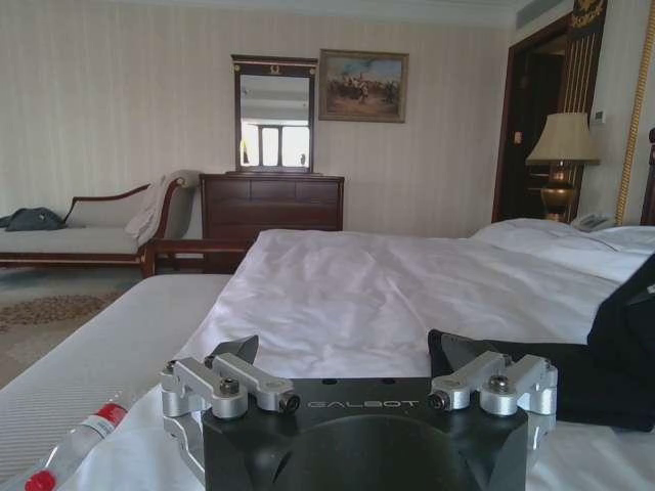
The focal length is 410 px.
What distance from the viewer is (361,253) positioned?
1.34 metres

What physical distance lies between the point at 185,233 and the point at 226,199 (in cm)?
56.2

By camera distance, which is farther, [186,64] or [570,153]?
[186,64]

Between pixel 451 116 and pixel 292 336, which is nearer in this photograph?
pixel 292 336

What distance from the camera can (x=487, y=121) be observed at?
3.83 metres

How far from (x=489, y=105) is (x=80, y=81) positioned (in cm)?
366.7

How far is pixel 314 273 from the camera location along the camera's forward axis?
1116mm

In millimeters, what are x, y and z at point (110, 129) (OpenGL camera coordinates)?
(-1923, 1063, -3508)

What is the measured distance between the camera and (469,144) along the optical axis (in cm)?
385.6

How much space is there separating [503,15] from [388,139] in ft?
5.01

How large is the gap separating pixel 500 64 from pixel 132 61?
330.7cm

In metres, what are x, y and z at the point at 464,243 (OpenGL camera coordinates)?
(0.571, 0.029, -1.715)

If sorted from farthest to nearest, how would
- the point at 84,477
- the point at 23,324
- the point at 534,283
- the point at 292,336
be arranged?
the point at 23,324, the point at 534,283, the point at 292,336, the point at 84,477

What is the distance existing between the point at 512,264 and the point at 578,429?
82.7 cm

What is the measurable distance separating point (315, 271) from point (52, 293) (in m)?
2.60

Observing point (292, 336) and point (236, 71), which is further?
point (236, 71)

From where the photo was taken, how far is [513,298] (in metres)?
0.94

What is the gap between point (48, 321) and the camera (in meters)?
2.37

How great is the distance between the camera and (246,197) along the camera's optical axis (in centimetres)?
327.8

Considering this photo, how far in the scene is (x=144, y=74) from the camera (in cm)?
345.7

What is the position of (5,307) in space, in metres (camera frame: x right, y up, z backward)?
(-2.076, -0.364, -2.563)

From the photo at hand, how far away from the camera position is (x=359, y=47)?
141.55 inches

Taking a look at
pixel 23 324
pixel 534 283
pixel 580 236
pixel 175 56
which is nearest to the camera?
pixel 534 283
